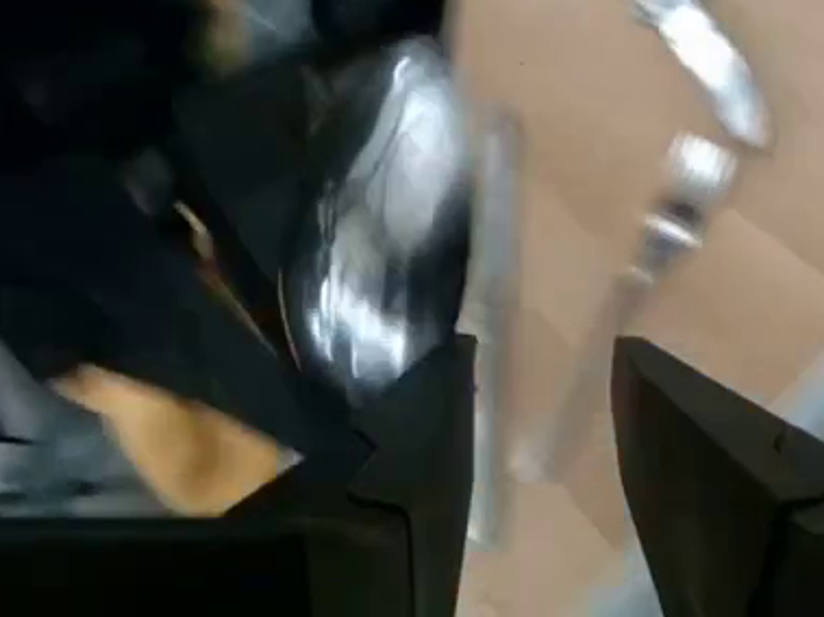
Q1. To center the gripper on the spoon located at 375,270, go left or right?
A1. I'm going with left.

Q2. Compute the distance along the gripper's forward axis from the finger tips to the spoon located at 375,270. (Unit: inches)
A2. 1 inch forward.

